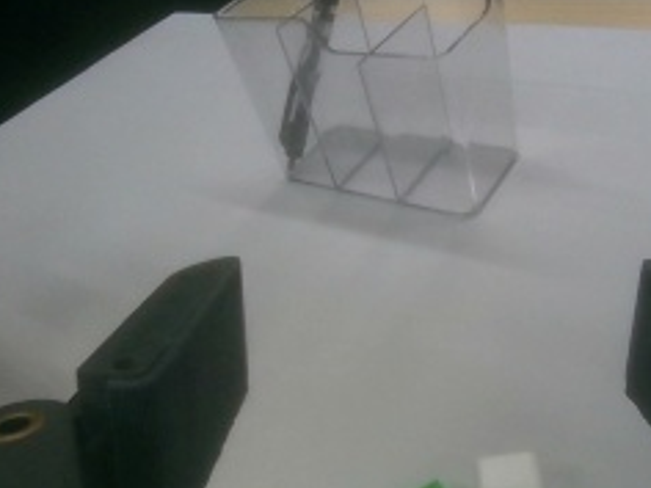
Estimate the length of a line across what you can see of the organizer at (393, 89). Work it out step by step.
Real size ≈ 13.2 cm
Edge pixels: (251, 98), (507, 83)
Size in the image = √((507 − 251)² + (98 − 83)²) = 256 px
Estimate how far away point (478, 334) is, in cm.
24.3
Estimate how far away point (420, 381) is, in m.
0.232
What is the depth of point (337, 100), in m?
0.284
